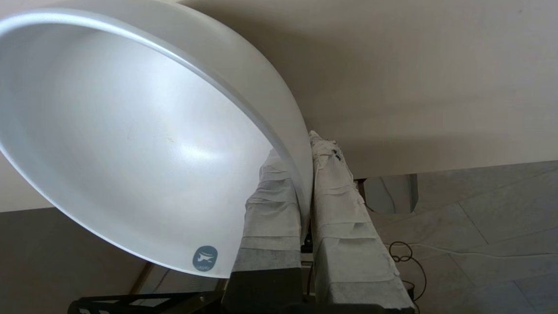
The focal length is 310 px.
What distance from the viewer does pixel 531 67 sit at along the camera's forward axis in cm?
12.0

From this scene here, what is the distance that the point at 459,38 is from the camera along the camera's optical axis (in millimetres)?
119

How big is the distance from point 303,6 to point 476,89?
7.9 cm

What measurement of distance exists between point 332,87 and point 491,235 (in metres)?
1.673

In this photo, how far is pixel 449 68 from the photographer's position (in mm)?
127

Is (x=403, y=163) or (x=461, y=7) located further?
(x=403, y=163)

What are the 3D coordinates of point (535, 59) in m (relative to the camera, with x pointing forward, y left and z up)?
(0.118, -0.097, 0.037)

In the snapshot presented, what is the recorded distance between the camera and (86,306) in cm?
56.6

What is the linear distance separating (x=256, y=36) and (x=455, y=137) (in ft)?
0.336

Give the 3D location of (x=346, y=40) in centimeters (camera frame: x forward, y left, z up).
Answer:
(13.0, -2.8, 4.8)

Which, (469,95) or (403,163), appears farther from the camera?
(403,163)

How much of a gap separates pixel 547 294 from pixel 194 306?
199.7cm

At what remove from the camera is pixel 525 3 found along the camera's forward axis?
0.355 ft

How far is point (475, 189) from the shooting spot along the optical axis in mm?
1284

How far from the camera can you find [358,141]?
159mm

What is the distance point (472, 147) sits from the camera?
0.147 m

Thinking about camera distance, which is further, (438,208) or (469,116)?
(438,208)

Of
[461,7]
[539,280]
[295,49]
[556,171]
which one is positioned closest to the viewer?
[461,7]

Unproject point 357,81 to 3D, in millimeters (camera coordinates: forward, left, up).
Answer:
(140, -35, 34)

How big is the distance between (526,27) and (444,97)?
0.115ft

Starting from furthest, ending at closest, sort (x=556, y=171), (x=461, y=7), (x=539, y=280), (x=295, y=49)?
(x=539, y=280), (x=556, y=171), (x=295, y=49), (x=461, y=7)

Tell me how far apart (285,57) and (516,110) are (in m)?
0.101

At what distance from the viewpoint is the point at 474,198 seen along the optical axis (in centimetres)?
131.1
